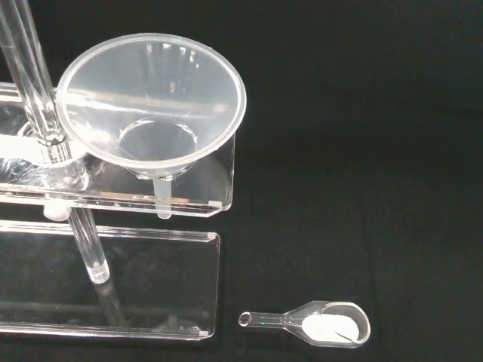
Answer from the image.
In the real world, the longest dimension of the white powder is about 46 mm.
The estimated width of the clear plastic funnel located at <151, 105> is 87 mm.
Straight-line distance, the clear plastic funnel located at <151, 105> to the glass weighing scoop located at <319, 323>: 232 mm.
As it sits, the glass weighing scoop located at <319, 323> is 18 mm tall.
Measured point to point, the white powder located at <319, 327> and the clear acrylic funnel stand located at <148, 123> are 229 mm apart.
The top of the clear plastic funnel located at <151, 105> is 217 mm above the tabletop.
